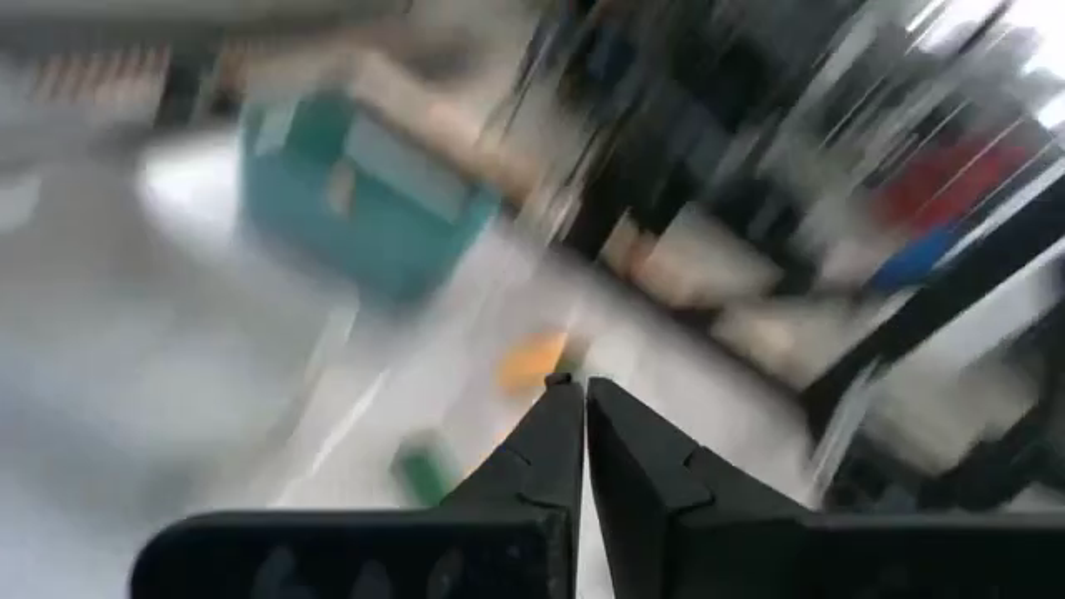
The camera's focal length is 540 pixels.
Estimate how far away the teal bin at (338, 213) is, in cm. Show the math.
Physical size ~ 19.7 cm
Edges: (242, 122), (458, 257)
Size in the image = sqrt((458 - 242)**2 + (257 - 122)**2) = 255 px
Depth = focal length * physical size / size in the image = 540 * 19.7 / 255 = 41.7 cm
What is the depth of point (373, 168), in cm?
56.3
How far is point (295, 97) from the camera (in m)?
0.502
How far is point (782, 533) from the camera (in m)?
0.038
